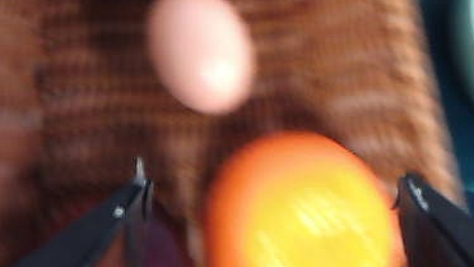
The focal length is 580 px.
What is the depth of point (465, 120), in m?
0.33
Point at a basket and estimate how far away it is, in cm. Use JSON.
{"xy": [43, 100], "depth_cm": 25.5}
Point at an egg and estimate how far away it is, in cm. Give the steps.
Location: (200, 42)
Endpoints: (148, 49), (252, 49)
Apparent size = 252 - 148 = 104 px
Actual size ≈ 4.7 cm
Depth = focal length * actual size / apparent size = 580 * 4.7 / 104 = 26.2 cm
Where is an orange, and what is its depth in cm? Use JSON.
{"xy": [305, 243], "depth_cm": 21.4}
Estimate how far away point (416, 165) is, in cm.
25.2
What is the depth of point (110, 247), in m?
0.10
